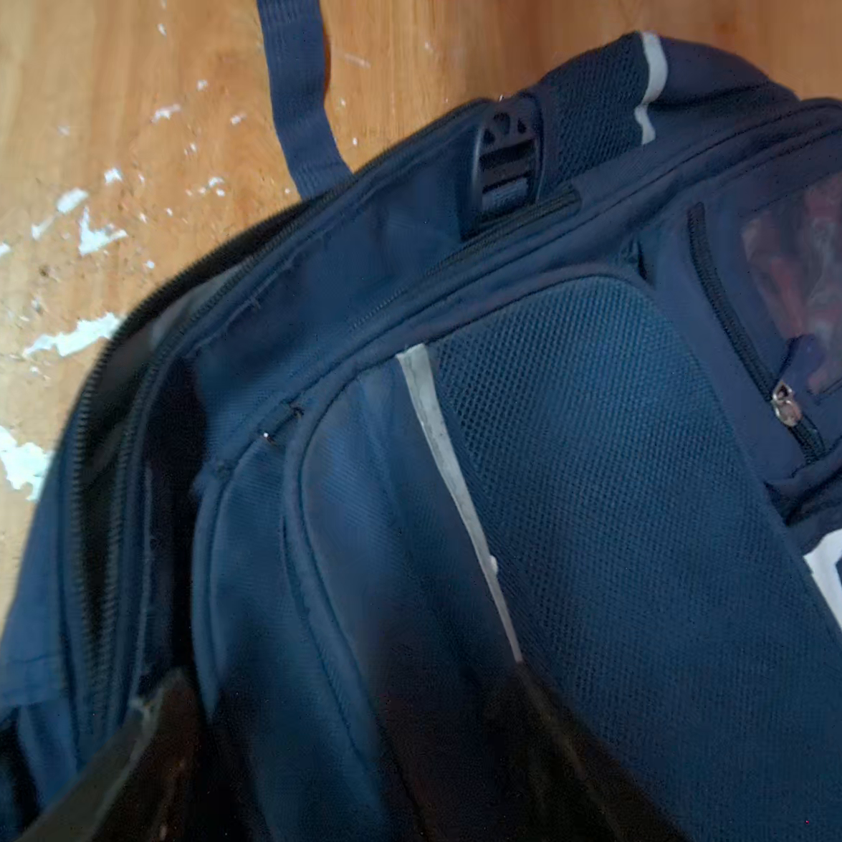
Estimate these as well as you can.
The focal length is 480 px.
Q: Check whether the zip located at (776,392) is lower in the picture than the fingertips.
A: No.
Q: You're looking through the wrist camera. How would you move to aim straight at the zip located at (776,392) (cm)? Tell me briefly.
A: Roughly 17.7 cm to the right and 0.6 cm up.
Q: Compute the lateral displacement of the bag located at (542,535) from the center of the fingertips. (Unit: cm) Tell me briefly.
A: 5.6 cm to the right.
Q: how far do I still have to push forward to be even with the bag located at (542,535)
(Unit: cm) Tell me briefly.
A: About 4.6 cm along the axis.
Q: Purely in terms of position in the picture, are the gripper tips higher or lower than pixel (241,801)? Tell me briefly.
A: The gripper tips are higher in the picture.
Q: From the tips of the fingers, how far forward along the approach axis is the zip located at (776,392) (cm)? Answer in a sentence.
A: I'd say 11.7 cm.
